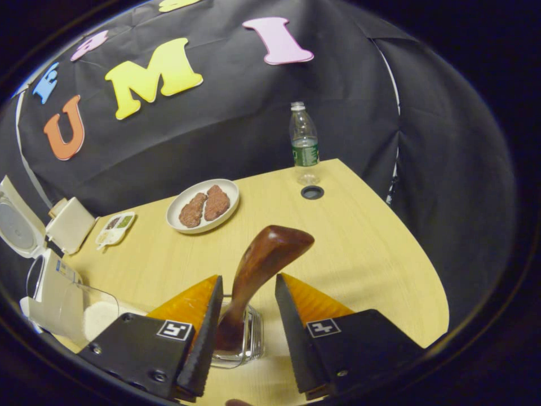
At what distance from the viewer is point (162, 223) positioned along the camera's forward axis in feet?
1.401

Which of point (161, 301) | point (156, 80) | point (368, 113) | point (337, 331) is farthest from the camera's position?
point (368, 113)

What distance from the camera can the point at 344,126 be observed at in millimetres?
577

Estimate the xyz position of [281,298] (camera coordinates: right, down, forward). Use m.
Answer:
(0.011, 0.082, 0.122)

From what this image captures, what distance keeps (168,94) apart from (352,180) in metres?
0.637

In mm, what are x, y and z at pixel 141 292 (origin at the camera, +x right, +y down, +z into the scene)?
(-246, 203, 246)

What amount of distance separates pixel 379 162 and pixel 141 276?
3.065 ft

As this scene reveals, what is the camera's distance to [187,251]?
1.090 ft

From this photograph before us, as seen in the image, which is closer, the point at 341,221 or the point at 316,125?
the point at 341,221

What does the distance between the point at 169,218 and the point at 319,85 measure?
66.7cm

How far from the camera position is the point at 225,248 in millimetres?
325

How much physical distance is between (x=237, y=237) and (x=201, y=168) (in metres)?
0.372

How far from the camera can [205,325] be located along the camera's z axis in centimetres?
7.0

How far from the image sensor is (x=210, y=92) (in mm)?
454

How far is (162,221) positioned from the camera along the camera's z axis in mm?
436

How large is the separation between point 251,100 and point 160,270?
0.589 metres

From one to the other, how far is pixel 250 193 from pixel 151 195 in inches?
17.10

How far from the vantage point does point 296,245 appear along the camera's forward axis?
0.090 meters

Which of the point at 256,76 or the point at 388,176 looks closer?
the point at 256,76

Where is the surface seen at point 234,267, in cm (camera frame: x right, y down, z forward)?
(-5.8, 12.5, 28.6)

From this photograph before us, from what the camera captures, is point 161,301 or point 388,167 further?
point 388,167

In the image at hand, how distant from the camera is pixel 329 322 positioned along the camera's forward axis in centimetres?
6.8

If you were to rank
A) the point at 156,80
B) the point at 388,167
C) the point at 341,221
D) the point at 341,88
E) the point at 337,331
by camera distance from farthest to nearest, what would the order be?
the point at 388,167, the point at 341,88, the point at 156,80, the point at 341,221, the point at 337,331
